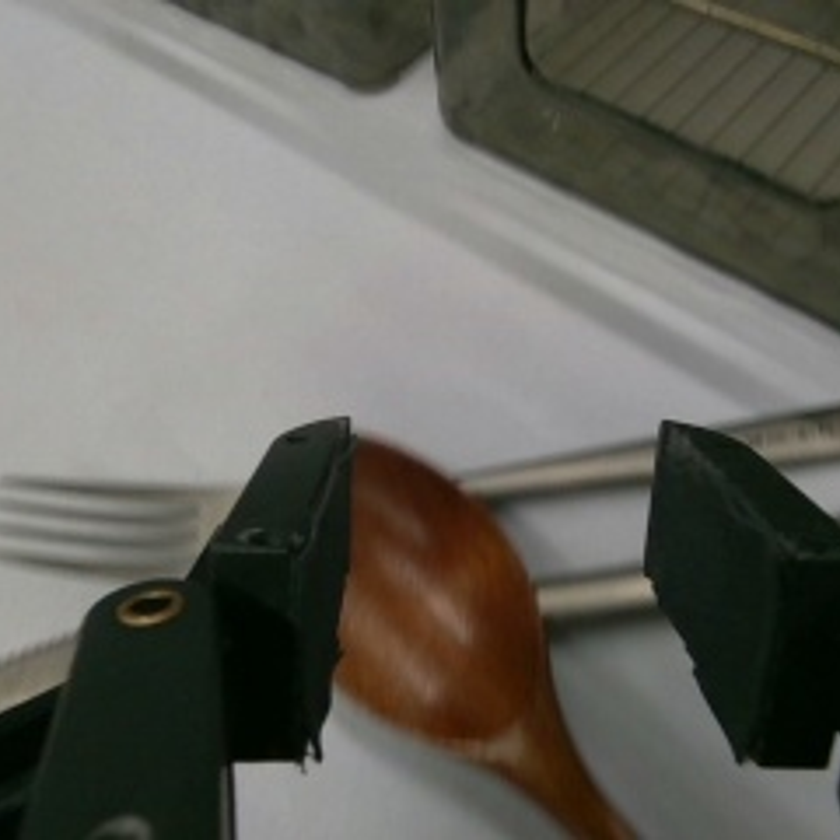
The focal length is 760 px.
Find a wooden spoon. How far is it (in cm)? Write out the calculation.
Pixel: (446, 666)
Edge pixels: (355, 696), (539, 620)
Apparent span = sqrt((539 - 355)^2 + (696 - 620)^2) = 199 px
Actual span ≈ 3.6 cm
Distance from the camera = focal length * actual span / apparent span = 760 * 3.6 / 199 = 13.7 cm
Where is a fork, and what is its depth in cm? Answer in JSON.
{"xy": [99, 526], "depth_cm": 17.4}
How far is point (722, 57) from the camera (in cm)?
22.8
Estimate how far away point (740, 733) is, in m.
0.075
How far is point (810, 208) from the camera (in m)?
0.156
